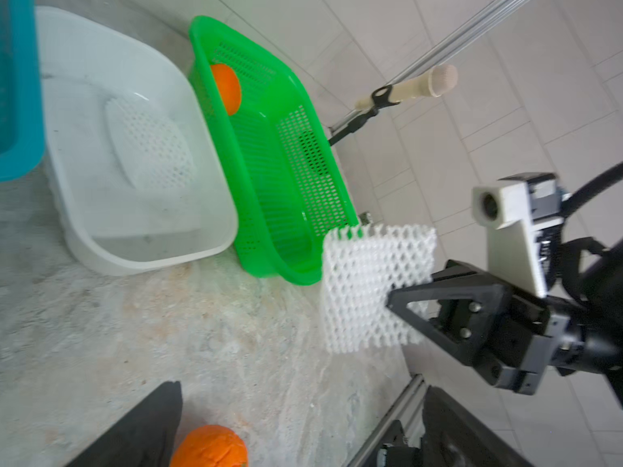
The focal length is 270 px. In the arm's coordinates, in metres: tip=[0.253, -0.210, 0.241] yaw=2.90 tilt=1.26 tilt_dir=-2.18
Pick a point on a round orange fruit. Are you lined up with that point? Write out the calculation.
Round orange fruit: pixel (210, 447)
Spot straight below the gripper: (96, 421)
Error right in the picture ≈ 0.076 m
Error up in the picture ≈ -0.016 m
Picture right, in the arm's axes = (cos(yaw), sin(yaw)) = (cos(2.90), sin(2.90)) = (-0.971, 0.239)
Picture up, in the arm's axes = (-sin(yaw), cos(yaw)) = (-0.239, -0.971)
Move = error right × picture right + error up × picture up = 0.076 × (-0.971, 0.239) + (-0.016) × (-0.239, -0.971) = (-0.070, 0.034) m
Goal = tip + move = (0.253, -0.210) + (-0.070, 0.034) = (0.183, -0.176) m
Distance to move = √((-0.070)² + 0.034²) = 0.078 m
Lined up (within 0.02 m)? 0.078 ≥ 0.02, so no
